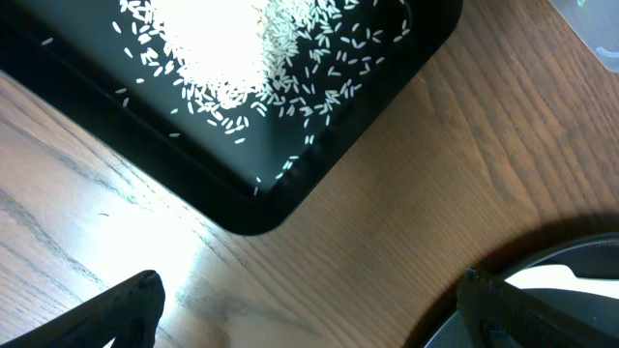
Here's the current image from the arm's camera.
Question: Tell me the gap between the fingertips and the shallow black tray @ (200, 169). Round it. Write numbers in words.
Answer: five inches

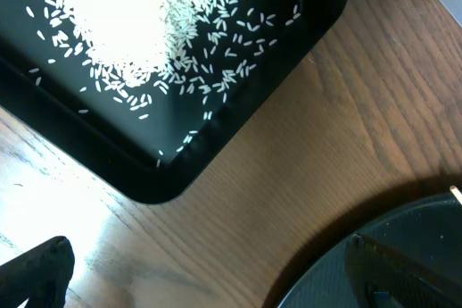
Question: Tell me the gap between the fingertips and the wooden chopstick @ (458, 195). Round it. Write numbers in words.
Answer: ten inches

